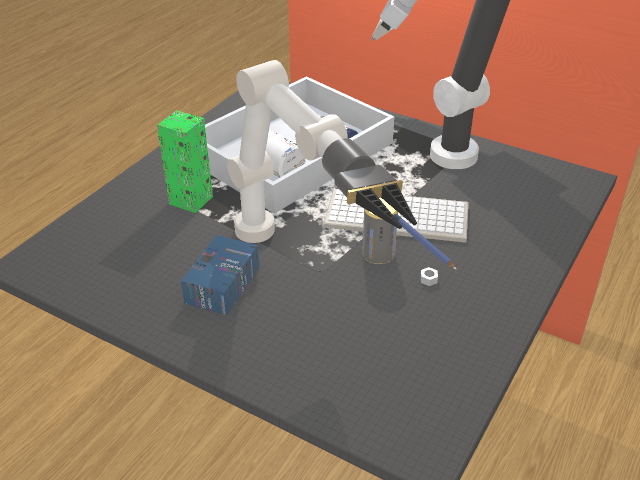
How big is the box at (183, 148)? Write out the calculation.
Actual size ≈ 21.7 cm
Edge pixels: (179, 111), (190, 210)
Size in pixels = √((190 - 179)² + (210 - 111)²) = 100 px
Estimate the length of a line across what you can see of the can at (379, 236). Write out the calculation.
Actual size ≈ 6.5 cm
Edge pixels: (363, 236), (395, 237)
Size in pixels = √((395 - 363)² + (237 - 236)²) = 32 px
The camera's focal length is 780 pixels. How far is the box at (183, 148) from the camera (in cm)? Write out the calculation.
Distance from the camera = focal length × actual size / size in pixels = 780 × 21.7 / 100 = 169.3 cm
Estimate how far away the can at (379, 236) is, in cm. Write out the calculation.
Distance from the camera = focal length × actual size / size in pixels = 780 × 6.5 / 32 = 158.4 cm
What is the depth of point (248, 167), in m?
1.510
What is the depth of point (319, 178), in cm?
176.2
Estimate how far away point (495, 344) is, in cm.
139.4
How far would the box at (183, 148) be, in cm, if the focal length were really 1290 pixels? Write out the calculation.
Distance from the camera = focal length × actual size / size in pixels = 1290 × 21.7 / 100 = 279.9 cm
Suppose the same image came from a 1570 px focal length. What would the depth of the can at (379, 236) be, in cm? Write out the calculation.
Distance from the camera = focal length × actual size / size in pixels = 1570 × 6.5 / 32 = 318.9 cm
